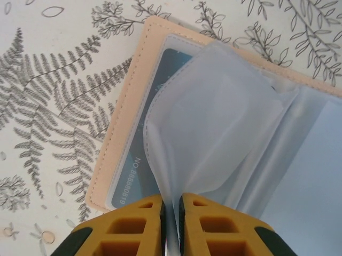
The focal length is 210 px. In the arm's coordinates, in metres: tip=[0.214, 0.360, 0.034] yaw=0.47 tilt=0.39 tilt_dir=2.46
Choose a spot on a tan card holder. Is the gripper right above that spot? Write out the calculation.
Tan card holder: at (123, 106)
Spot straight below the gripper: (172, 204)
Gap right in the image ≈ -0.030 m
Gap up in the image ≈ 0.043 m
Image right, in the arm's axes = (cos(yaw), sin(yaw)) = (cos(0.47), sin(0.47)) = (0.892, 0.453)
Image up, in the arm's axes = (-sin(yaw), cos(yaw)) = (-0.453, 0.892)
Move = gap right · image right + gap up · image up = -0.030 · (0.892, 0.453) + 0.043 · (-0.453, 0.892) = (-0.046, 0.025) m
Goal = tip + move = (0.214, 0.360) + (-0.046, 0.025) = (0.168, 0.385) m
Distance to move = √((-0.046)² + 0.025²) = 0.052 m
Lined up (within 0.02 m)? 0.052 ≥ 0.02, so no
